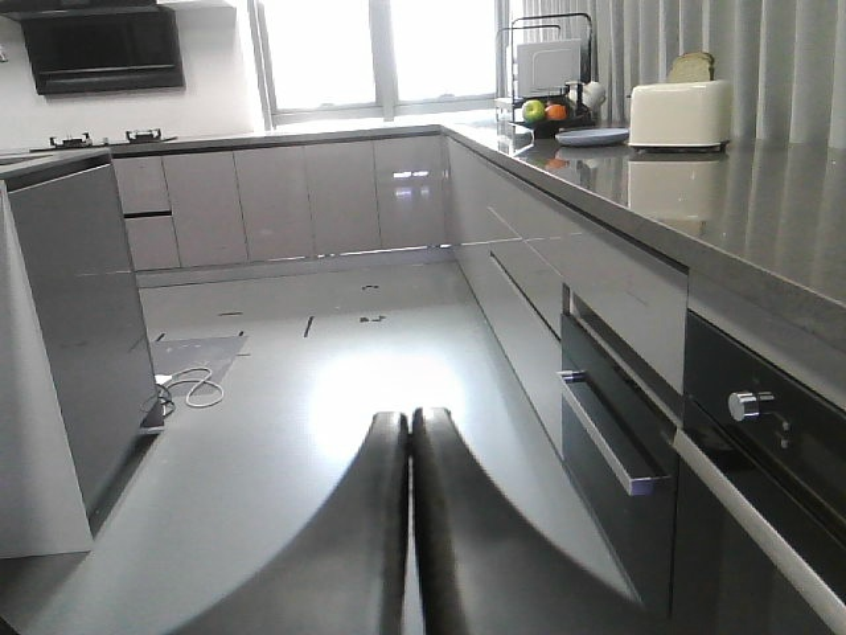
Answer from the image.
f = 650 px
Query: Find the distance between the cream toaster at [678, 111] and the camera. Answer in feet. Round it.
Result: 5 feet
